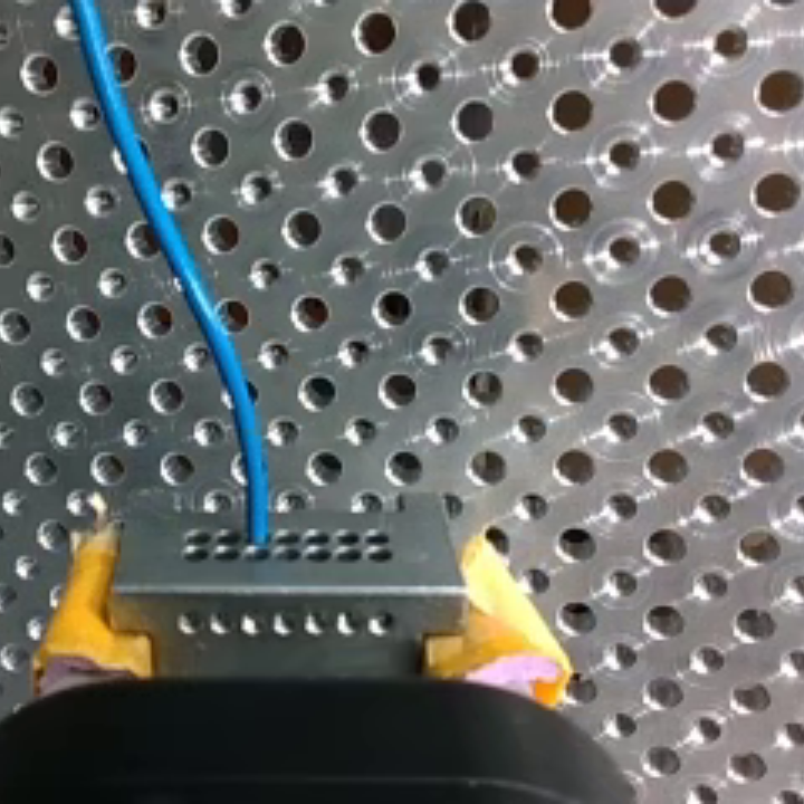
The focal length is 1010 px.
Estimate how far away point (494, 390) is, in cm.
24.1
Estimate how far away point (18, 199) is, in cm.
25.3
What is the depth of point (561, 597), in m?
0.251
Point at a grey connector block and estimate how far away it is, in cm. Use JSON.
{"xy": [323, 604], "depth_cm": 12.4}
